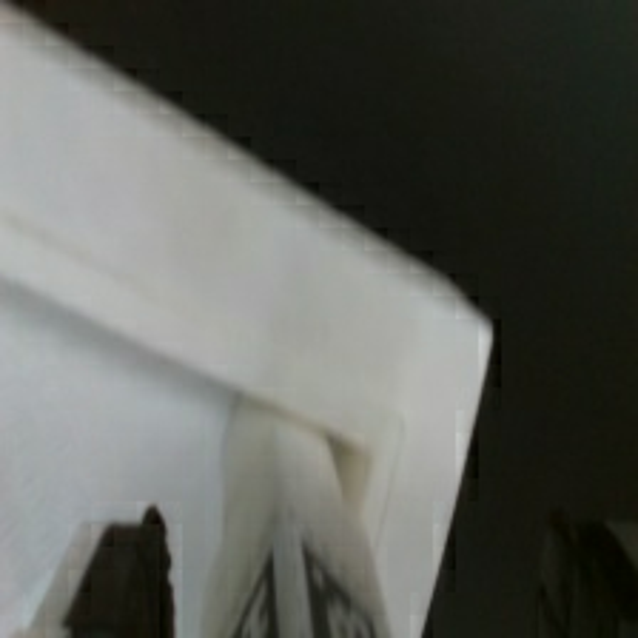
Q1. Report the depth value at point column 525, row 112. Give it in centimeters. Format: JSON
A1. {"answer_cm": 14.6}

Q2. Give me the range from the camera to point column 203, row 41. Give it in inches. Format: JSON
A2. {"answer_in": 4.8}

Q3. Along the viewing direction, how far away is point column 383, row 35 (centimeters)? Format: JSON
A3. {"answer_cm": 13.3}

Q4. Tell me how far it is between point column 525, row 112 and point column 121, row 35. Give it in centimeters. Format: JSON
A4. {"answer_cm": 12.2}

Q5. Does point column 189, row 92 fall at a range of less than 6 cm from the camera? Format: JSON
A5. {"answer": false}

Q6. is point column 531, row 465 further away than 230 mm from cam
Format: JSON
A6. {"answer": false}

